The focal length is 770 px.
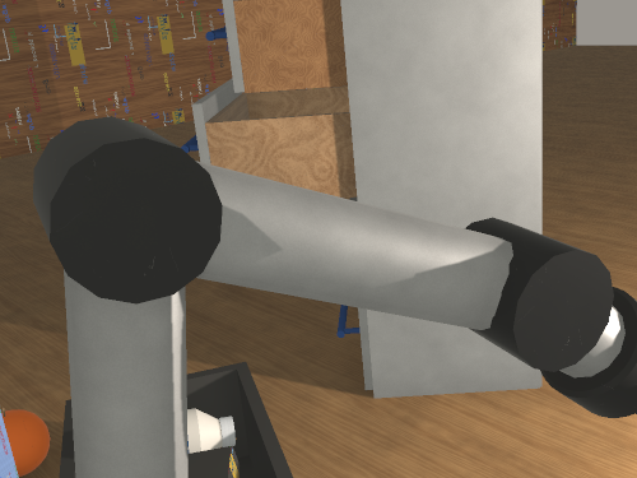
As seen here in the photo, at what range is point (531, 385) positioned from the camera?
1.005m

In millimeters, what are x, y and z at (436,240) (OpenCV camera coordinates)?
(58, 1, 373)

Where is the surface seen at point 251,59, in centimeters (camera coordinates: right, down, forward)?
(-7.7, -21.0, 91.0)

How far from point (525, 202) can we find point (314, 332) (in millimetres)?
459

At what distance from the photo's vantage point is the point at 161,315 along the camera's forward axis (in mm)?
334

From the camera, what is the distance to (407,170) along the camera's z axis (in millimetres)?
926

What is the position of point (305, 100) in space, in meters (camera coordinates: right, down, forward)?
(-0.019, -0.210, 1.169)

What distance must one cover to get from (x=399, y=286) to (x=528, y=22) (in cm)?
59.7

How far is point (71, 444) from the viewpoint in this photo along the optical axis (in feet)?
2.552

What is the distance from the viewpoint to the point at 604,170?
2.038 metres

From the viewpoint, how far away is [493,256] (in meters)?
0.385

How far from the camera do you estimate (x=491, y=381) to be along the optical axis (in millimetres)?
1007

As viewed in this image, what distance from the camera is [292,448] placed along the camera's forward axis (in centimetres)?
93.9

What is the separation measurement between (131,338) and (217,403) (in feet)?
1.937

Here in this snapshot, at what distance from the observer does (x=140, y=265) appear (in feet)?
1.024
